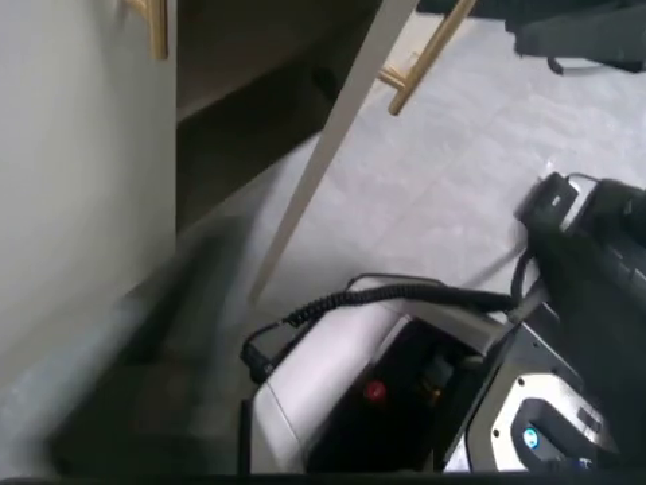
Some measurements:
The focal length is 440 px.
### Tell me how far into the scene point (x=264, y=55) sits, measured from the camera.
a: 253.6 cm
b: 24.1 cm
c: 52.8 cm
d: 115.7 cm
c

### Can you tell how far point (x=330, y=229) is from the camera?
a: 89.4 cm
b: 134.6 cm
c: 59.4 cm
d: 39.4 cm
a

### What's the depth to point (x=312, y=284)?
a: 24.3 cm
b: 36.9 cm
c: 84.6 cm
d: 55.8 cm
c

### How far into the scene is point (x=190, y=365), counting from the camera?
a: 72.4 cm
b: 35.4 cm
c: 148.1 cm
a

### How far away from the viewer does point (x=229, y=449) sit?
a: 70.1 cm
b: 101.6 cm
a

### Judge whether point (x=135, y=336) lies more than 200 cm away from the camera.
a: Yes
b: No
b

